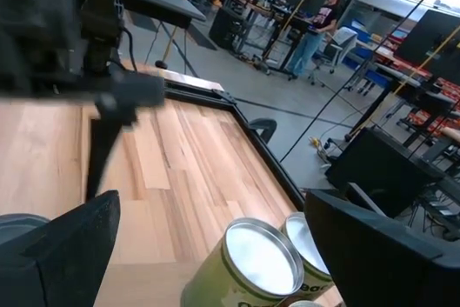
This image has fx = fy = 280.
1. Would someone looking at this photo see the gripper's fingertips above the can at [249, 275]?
Yes.
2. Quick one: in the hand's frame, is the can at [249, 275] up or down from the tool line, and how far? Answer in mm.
Go 94 mm down.
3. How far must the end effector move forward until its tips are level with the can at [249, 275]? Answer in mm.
The can at [249, 275] is 58 mm ahead.
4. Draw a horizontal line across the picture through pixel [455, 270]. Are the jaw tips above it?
Yes.
